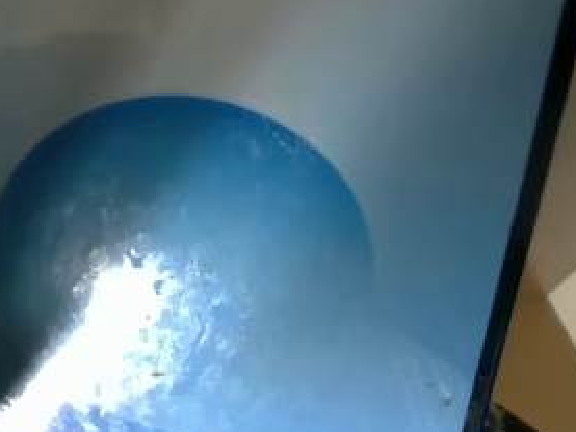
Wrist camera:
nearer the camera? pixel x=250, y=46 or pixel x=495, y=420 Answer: pixel x=250, y=46
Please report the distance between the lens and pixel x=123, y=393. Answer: 3.3 inches
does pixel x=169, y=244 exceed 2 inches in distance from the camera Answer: yes
